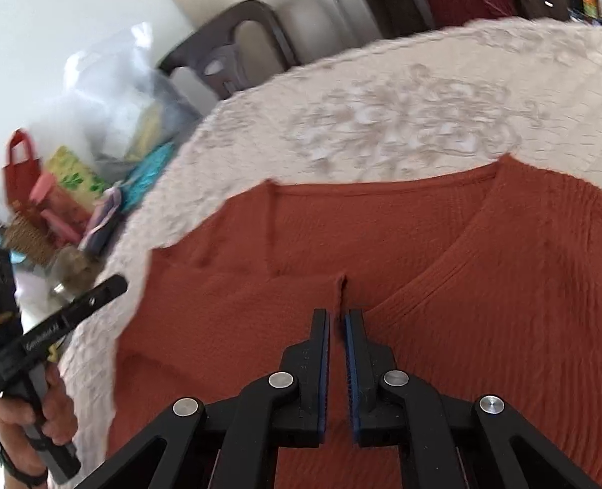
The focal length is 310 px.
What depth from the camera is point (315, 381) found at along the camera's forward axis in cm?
7.7

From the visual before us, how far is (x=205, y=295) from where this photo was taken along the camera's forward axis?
0.737 feet

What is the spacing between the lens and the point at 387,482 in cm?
9.6

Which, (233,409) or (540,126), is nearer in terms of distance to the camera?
(233,409)

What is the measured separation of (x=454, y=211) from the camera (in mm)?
157

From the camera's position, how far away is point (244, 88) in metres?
0.689

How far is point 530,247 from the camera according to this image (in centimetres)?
11.6

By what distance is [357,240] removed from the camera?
186 millimetres

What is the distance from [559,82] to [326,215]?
0.244 m

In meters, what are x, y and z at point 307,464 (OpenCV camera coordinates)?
(0.000, 0.103, 0.117)

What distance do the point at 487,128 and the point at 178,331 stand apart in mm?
279

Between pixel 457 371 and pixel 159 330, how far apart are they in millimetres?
218

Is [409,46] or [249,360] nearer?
[249,360]

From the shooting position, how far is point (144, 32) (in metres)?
0.584

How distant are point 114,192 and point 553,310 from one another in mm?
662

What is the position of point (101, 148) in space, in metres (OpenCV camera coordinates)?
(-0.529, -0.244, 0.654)

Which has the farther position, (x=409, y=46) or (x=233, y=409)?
(x=409, y=46)

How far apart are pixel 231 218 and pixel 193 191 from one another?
0.441ft

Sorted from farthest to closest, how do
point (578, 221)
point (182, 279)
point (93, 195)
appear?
point (93, 195) → point (182, 279) → point (578, 221)

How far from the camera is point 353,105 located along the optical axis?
293mm

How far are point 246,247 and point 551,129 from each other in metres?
0.247

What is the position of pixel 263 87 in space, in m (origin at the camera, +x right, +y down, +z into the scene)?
(-0.071, -0.274, 0.489)

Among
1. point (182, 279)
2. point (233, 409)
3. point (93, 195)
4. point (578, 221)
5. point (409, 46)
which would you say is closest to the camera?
point (233, 409)
